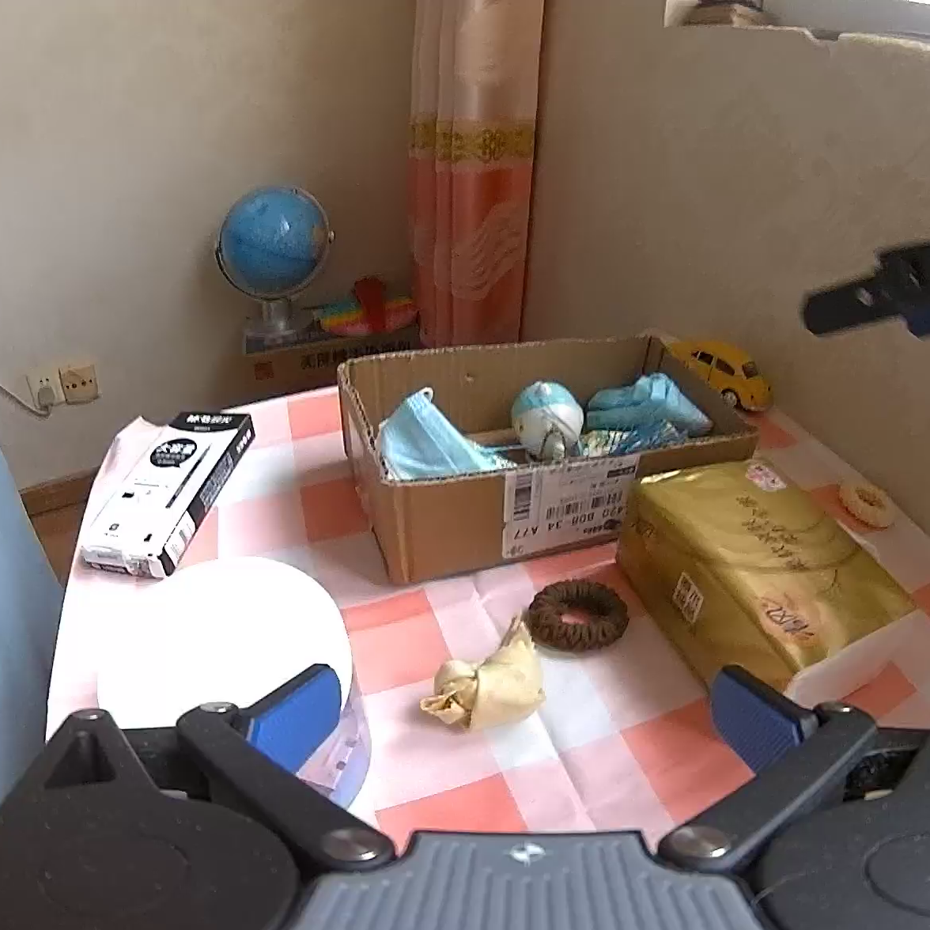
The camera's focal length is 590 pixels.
<question>At the same distance, could all of the gold tissue pack be captured in a frame sized to just contain the brown scrunchie?</question>
<answer>no</answer>
<question>Measuring horizontal pixel position from the image's left edge, is the gold tissue pack nearer to that edge than the brown scrunchie?</question>
<answer>no</answer>
<question>If a robot asked for the item further right, in the camera's view, chose wrongly, which did it take, the brown scrunchie or the gold tissue pack?</question>
<answer>the brown scrunchie</answer>
